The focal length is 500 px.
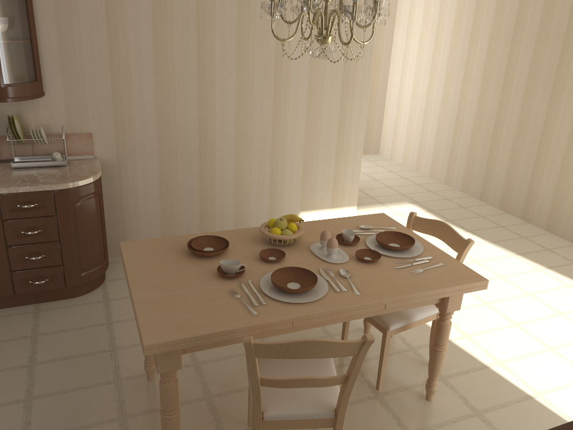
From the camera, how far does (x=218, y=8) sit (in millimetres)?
3650

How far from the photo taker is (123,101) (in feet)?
11.9

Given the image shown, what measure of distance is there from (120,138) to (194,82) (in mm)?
697

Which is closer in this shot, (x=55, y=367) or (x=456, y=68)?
(x=55, y=367)

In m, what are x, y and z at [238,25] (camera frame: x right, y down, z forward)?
(-0.37, -1.43, 3.75)

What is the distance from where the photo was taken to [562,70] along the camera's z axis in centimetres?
470

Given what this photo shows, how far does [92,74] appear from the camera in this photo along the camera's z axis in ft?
11.4

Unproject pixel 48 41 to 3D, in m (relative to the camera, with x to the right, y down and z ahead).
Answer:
(-1.59, -1.16, 3.31)

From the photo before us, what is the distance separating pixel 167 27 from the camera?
3.56 metres

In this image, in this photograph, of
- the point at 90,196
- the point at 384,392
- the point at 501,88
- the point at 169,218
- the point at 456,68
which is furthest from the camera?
the point at 456,68

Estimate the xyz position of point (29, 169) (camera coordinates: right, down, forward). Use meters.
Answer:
(-1.72, -0.30, 3.33)

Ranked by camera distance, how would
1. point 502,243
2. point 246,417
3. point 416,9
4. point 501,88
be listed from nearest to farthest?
point 246,417, point 502,243, point 501,88, point 416,9

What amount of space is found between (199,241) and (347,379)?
1.04 metres

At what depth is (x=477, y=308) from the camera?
3567mm

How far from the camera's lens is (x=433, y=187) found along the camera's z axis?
6.21 meters

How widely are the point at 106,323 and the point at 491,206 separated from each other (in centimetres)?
434

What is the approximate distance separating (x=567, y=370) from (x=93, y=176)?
125 inches

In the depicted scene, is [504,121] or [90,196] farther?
[504,121]

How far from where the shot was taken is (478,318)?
11.3ft

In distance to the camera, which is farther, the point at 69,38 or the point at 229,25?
the point at 229,25

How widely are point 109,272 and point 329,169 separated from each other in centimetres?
206

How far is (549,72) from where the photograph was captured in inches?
190

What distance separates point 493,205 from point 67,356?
4666 mm
